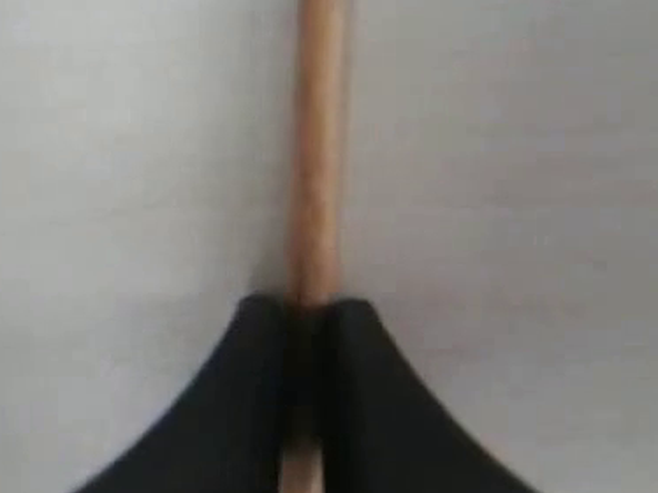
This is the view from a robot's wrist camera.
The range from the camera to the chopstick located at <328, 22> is 10.4 cm.
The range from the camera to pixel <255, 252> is 11.6 cm.
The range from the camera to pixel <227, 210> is 11.4 cm.
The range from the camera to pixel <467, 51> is 10.5 cm.
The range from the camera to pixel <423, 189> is 11.2 cm.
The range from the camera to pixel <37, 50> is 10.6 cm.
